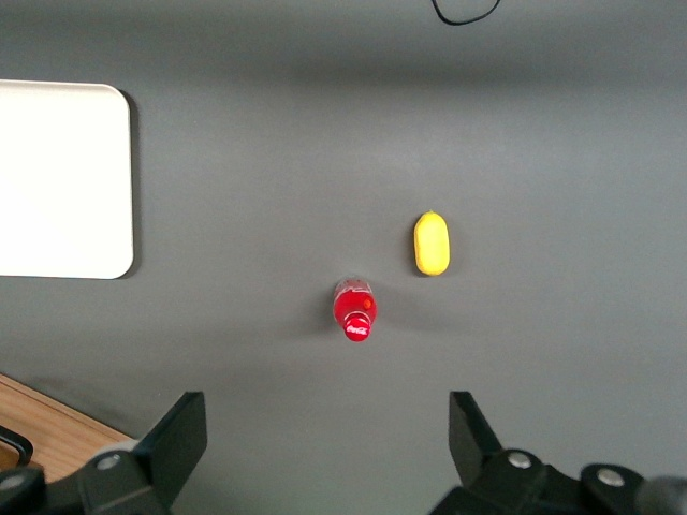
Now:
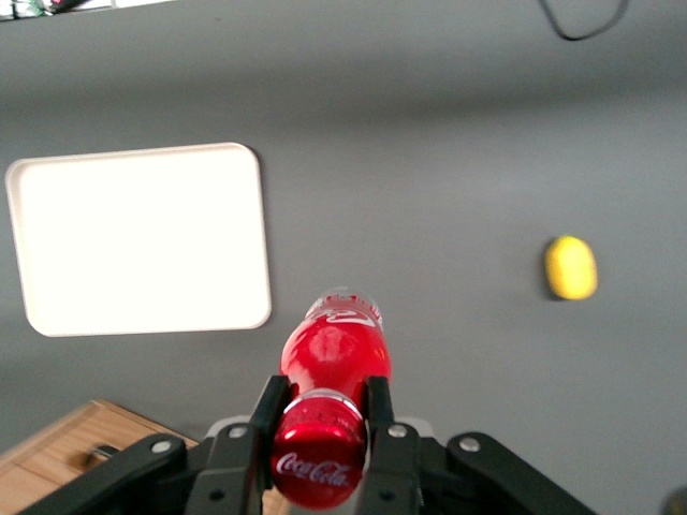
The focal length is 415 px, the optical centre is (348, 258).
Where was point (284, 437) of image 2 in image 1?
moved
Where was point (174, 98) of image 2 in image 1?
[43, 29]
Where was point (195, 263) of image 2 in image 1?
[58, 207]
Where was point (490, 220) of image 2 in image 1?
[360, 191]
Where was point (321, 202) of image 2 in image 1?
[193, 156]
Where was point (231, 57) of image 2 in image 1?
out of view
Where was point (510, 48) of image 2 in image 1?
[391, 24]
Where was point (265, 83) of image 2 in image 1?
[144, 27]
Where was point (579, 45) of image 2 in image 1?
[454, 30]
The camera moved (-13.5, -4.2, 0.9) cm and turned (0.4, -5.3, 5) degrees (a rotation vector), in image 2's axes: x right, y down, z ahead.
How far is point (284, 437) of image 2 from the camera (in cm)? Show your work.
Match in image 1: it moved, so can't triangulate
Depth ≈ 11.6 cm
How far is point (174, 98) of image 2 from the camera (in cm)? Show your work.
Match in image 1: (43, 29)
Lens distortion: small
Without the rotation = (43, 29) rotated by (-0.4, 5.3, -5) degrees = (82, 71)
Disparity in x = 82 − 174 = -92 px
Pixels from centre = 82 − 348 = -266 px
Depth = (focal length × move right − pixels from centre × move ahead) / disparity = (415 × (-13.5) − (-266) × 0.9) / (-92) = (-5602.5 − (-239.4)) / (-92) = -5363.1 / (-92) = 58.3 cm
